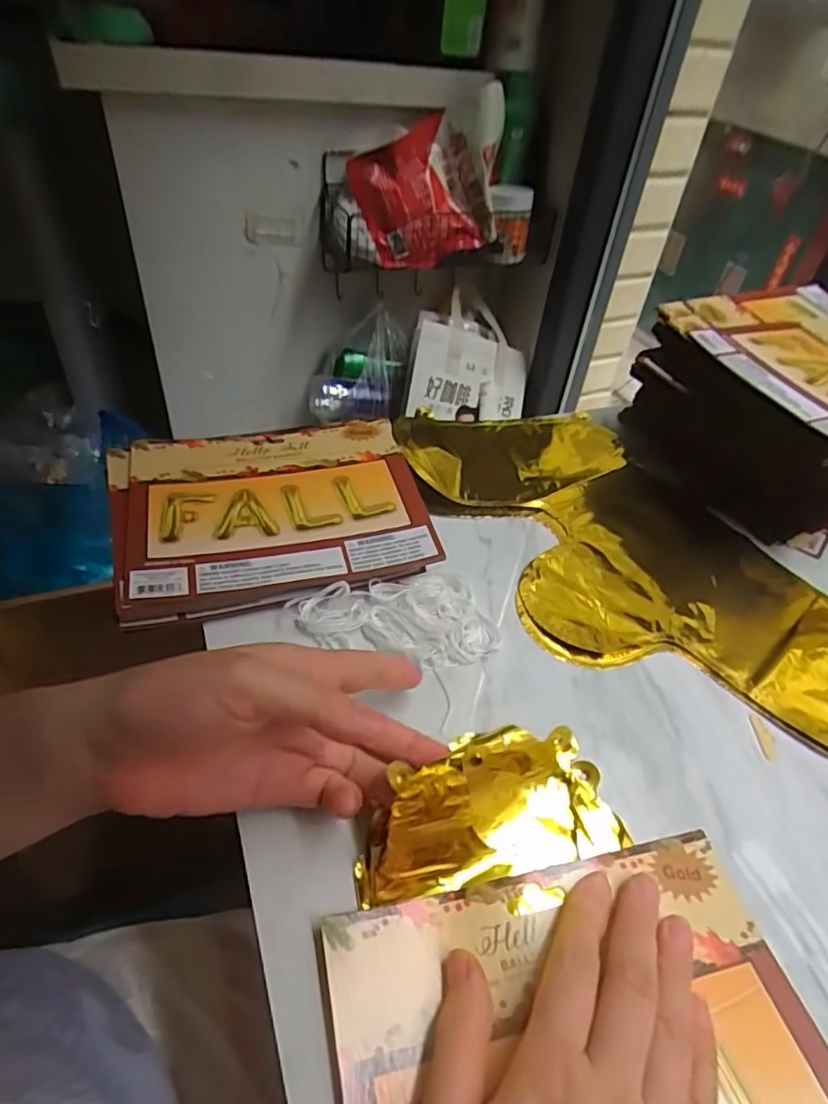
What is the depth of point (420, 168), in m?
0.760
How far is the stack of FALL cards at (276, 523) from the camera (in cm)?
43.0
